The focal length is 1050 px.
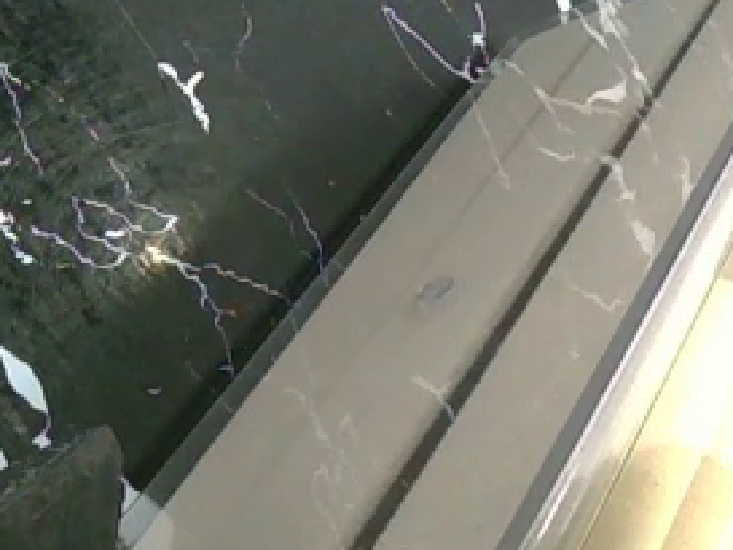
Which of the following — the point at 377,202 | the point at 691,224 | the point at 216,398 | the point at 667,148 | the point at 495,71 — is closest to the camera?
the point at 691,224

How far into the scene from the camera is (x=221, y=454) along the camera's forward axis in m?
0.206

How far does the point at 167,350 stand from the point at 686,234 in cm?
10.4

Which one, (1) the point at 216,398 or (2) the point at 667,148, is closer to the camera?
(2) the point at 667,148

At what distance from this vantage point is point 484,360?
177 millimetres

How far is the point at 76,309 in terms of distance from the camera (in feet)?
0.653

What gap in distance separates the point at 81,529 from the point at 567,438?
0.065 metres

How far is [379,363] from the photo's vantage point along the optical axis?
0.199m

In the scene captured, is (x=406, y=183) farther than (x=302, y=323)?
Yes

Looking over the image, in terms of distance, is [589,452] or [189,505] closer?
[589,452]

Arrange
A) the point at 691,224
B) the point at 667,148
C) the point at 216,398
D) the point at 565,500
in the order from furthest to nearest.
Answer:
1. the point at 216,398
2. the point at 667,148
3. the point at 691,224
4. the point at 565,500

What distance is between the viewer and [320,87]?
9.60 inches

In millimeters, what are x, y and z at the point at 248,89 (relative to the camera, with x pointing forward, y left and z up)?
(231, 25, 40)

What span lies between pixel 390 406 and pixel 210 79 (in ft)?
0.277

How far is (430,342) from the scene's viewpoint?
7.61 inches

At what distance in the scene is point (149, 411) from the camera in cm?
20.5

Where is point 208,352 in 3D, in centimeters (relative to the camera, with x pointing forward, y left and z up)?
(21.5, 3.2, -1.6)

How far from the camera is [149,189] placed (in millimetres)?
213

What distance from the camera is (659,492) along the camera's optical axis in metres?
0.157

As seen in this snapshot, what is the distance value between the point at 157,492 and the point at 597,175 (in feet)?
0.340

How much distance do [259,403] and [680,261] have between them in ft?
0.308

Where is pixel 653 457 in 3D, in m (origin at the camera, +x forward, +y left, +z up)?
(0.159, -0.045, -0.028)

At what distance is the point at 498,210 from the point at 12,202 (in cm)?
9.3
